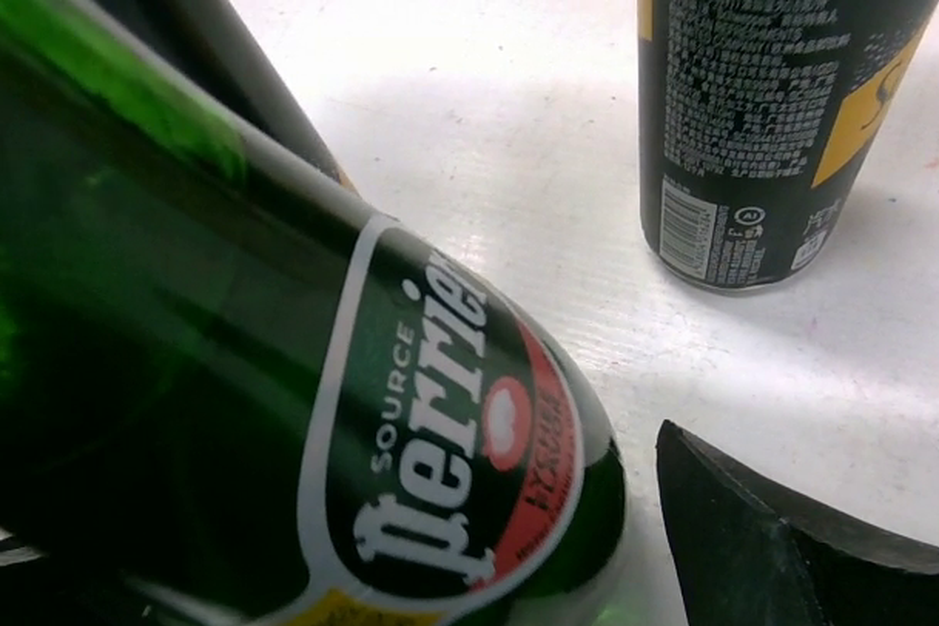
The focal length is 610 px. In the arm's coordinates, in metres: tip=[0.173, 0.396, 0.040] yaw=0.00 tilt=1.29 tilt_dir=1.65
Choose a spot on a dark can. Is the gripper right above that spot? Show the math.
Dark can: at (765, 93)
Going straight down, the gripper lands at: (516, 473)
Gap right in the image ≈ 0.068 m
Gap up in the image ≈ 0.051 m
Image right, in the arm's axes = (cos(yaw), sin(yaw)) = (cos(0.00), sin(0.00)) = (1.000, 0.000)
Image up, in the arm's axes = (-sin(yaw), cos(yaw)) = (0.000, 1.000)
Move = gap right × image right + gap up × image up = 0.068 × (1.000, 0.000) + 0.051 × (0.000, 1.000) = (0.068, 0.051) m
Goal = tip + move = (0.173, 0.396) + (0.068, 0.051) = (0.241, 0.447) m
Distance to move = √(0.068² + 0.051²) = 0.085 m
Lined up (within 0.02 m)? 0.085 ≥ 0.02, so no
